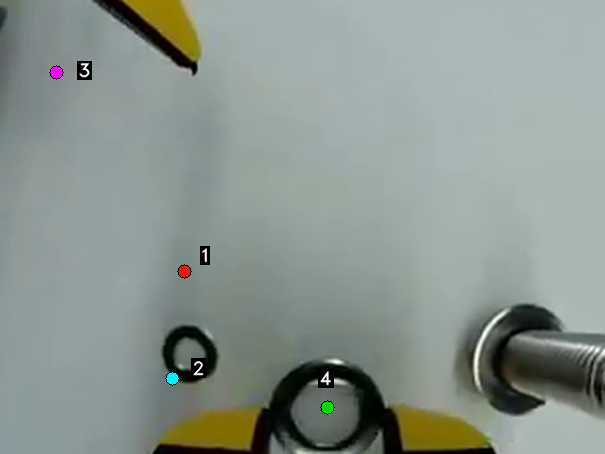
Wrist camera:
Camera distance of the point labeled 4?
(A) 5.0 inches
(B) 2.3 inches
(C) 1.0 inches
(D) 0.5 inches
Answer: A
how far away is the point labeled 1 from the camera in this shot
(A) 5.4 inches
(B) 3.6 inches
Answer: A
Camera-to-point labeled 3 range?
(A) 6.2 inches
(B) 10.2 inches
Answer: A
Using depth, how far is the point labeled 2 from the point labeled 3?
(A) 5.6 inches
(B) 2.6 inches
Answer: A
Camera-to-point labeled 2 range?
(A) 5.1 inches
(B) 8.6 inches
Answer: A
